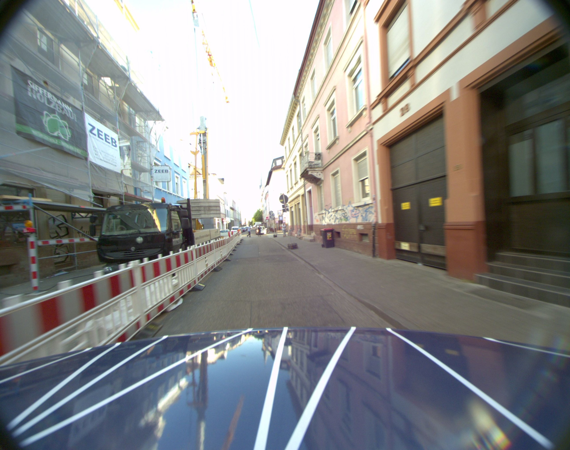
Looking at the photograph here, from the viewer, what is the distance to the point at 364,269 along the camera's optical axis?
639cm

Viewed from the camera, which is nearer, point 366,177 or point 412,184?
point 412,184

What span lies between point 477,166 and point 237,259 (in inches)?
370

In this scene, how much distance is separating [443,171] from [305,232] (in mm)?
13516

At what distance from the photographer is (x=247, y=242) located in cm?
2096

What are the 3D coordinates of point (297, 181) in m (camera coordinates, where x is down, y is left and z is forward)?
(-4.59, -1.13, 20.17)

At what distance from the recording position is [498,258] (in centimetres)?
386

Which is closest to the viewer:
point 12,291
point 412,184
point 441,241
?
point 441,241

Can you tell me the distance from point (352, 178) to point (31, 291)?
1165cm

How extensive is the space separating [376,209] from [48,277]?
12017 mm

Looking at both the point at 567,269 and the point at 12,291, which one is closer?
the point at 567,269

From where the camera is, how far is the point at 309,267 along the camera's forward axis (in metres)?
7.56

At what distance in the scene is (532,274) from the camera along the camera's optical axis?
342 cm

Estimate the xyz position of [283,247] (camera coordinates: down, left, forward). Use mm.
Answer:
(1495, 226, 14897)

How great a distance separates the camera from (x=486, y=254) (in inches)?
151

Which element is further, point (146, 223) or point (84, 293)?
point (146, 223)

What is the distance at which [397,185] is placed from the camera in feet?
21.0

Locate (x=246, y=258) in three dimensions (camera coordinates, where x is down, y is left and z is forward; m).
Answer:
(1.64, 2.11, 10.59)

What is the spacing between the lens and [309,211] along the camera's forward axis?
16.1m

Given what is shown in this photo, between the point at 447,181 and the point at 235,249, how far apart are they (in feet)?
42.9

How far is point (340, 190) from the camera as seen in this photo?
974cm

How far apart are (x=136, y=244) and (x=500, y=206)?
8970 millimetres

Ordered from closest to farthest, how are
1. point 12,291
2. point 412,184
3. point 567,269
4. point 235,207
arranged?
point 567,269
point 412,184
point 12,291
point 235,207
